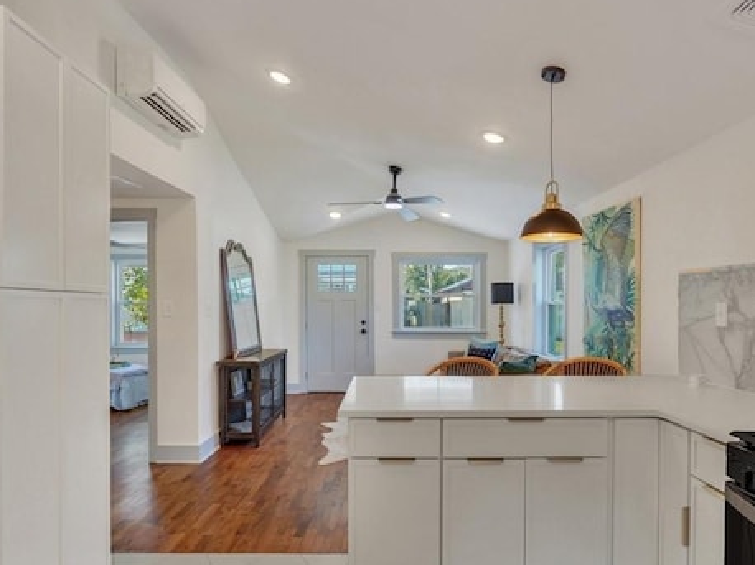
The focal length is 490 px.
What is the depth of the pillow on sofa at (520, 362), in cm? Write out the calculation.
Edge pixels: (497, 360), (539, 360)
Physical size ≈ 34.7 cm
Size in pixels = 539 − 497 = 42 px
Depth = focal length × physical size / size in pixels = 490 × 34.7 / 42 = 404.8 cm
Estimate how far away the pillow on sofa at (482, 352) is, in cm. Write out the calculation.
Edge pixels: (467, 346), (498, 353)
Physical size ≈ 36.8 cm
Size in pixels = √((498 − 467)² + (353 − 346)²) = 32 px
Depth = focal length × physical size / size in pixels = 490 × 36.8 / 32 = 563.5 cm
